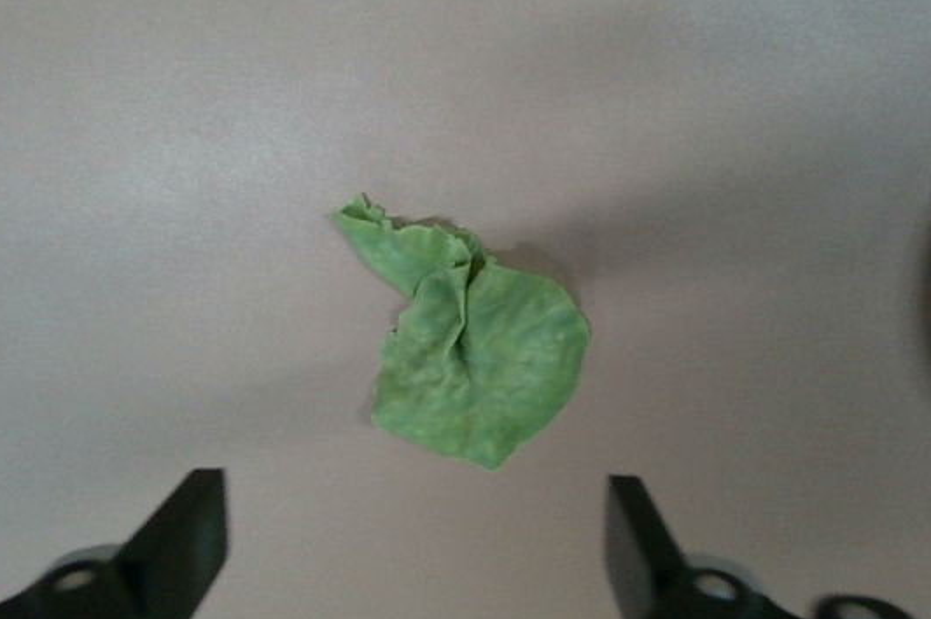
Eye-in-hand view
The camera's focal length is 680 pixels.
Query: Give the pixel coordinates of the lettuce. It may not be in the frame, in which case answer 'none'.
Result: x=469, y=355
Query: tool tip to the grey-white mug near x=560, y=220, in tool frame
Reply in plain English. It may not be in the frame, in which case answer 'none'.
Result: none
